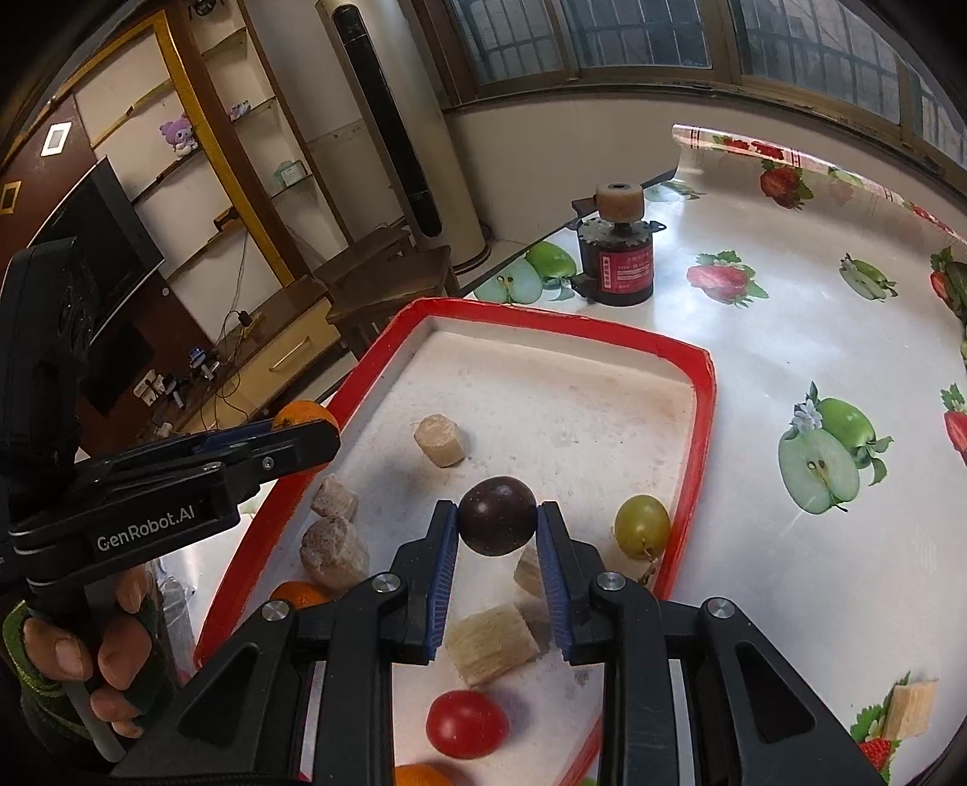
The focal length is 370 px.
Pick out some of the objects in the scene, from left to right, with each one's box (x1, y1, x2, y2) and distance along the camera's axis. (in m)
1. wooden cabinet: [178, 279, 340, 433]; 1.444 m
2. white red-rimmed tray: [196, 299, 716, 786]; 0.203 m
3. beige cut chunk: [300, 515, 369, 591]; 0.159 m
4. beige cut chunk: [311, 476, 358, 521]; 0.183 m
5. brown wooden chair: [315, 227, 459, 358]; 1.069 m
6. beige cut chunk: [414, 414, 465, 468]; 0.196 m
7. red cherry tomato: [426, 690, 509, 759]; 0.102 m
8. beige cut chunk: [445, 604, 539, 687]; 0.123 m
9. beige cut chunk: [513, 541, 544, 598]; 0.141 m
10. green grape: [614, 495, 671, 560]; 0.142 m

